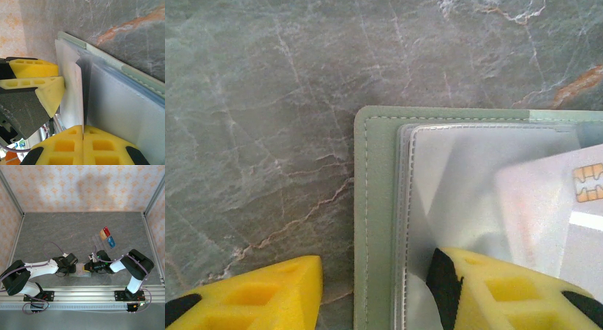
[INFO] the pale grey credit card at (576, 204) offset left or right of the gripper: right 6.5 cm
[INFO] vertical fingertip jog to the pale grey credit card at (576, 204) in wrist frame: up 1.6 cm
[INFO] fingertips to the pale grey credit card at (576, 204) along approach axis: 0.9 cm
